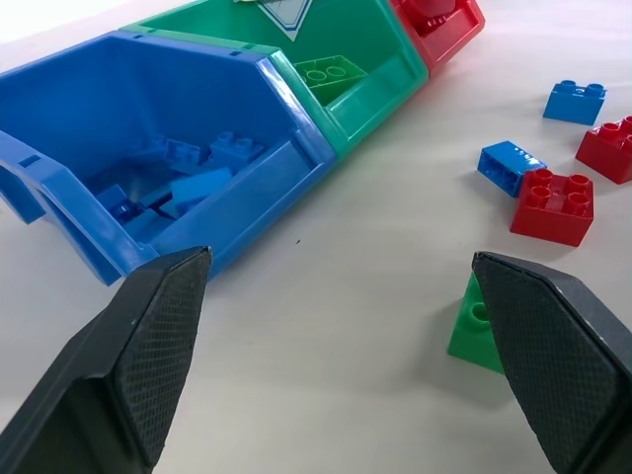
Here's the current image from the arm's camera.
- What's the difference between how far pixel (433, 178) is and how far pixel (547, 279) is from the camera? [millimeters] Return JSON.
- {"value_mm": 170}
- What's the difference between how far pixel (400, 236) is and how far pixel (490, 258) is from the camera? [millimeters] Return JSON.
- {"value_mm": 114}
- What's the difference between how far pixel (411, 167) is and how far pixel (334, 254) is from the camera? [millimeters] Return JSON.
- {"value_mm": 48}
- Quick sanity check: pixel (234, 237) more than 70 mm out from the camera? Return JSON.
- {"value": true}
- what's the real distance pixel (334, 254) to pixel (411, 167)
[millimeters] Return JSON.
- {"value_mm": 90}
